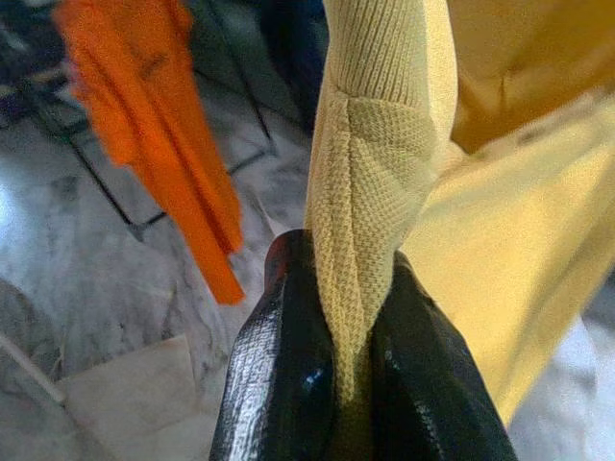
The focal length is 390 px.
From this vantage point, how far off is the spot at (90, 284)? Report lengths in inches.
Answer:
~40.1in.
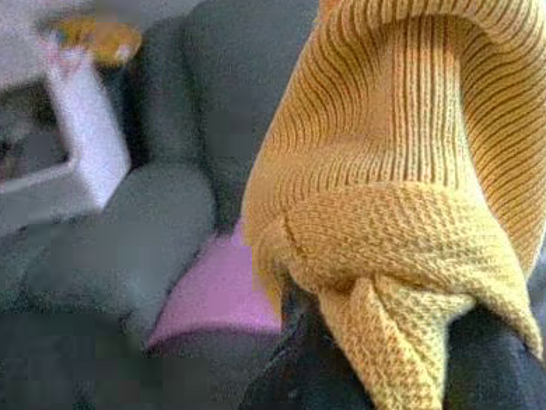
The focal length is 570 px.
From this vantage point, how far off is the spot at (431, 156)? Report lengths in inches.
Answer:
~3.0in.
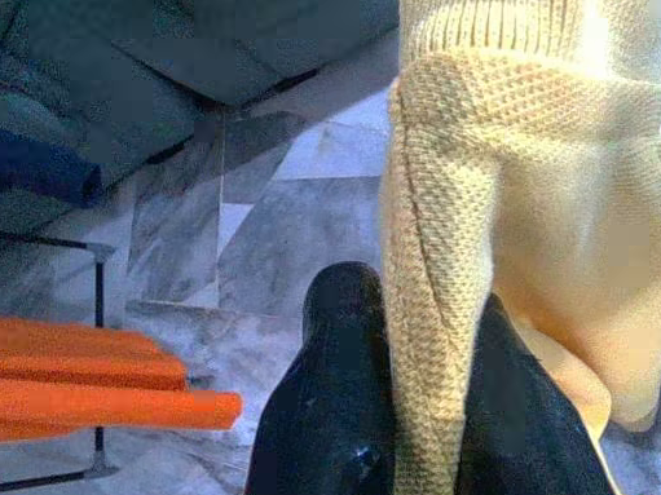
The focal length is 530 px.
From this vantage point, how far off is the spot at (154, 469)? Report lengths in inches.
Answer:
~41.0in.
